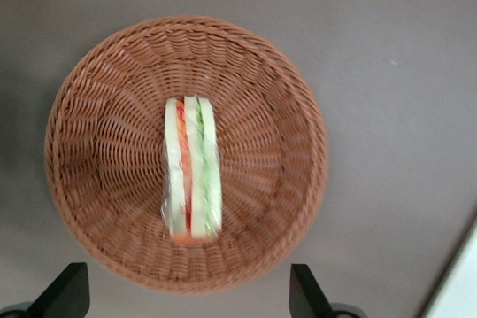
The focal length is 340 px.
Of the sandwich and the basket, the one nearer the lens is the sandwich.
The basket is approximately 29 centimetres in width.
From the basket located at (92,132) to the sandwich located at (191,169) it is 14 centimetres.
